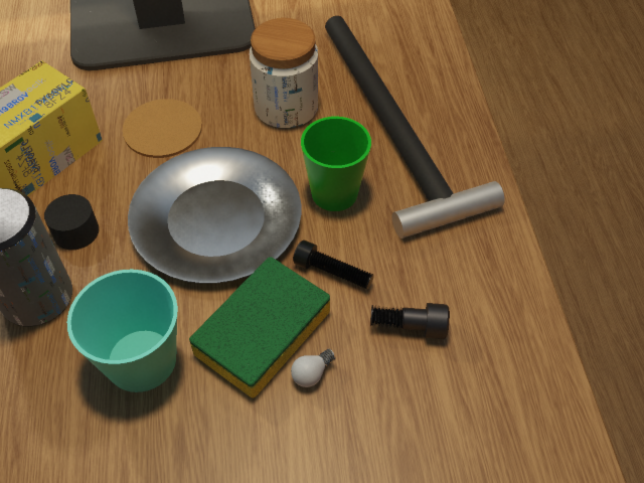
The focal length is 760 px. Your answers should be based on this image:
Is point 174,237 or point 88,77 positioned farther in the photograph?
point 88,77

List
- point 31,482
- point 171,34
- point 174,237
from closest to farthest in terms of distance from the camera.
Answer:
point 31,482
point 174,237
point 171,34

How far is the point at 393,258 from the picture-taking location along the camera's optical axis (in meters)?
0.73

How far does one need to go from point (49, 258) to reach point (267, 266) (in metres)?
0.19

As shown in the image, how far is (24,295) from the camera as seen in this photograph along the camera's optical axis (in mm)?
640

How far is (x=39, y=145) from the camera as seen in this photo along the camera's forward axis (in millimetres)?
747

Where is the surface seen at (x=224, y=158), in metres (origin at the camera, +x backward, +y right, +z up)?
(-0.787, -0.101, 0.086)

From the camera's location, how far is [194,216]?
2.467ft

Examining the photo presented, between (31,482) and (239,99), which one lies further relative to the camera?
(239,99)

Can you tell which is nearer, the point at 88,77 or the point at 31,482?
the point at 31,482

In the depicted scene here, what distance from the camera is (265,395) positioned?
644mm

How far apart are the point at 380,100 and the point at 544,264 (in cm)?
25.0

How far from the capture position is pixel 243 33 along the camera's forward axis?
908 mm

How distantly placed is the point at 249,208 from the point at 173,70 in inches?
9.10

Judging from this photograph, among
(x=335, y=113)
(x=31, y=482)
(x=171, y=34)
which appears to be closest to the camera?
(x=31, y=482)

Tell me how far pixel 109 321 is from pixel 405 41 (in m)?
0.50

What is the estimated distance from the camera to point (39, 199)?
0.77m

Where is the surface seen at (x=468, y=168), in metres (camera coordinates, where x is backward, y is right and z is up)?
(-0.796, 0.154, 0.077)

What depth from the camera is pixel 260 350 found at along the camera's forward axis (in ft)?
2.09

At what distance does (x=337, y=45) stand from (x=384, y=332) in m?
0.38

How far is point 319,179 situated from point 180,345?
0.20m

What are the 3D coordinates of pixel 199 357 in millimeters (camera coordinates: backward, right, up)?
(-658, -106, -101)

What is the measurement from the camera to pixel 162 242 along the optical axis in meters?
0.73
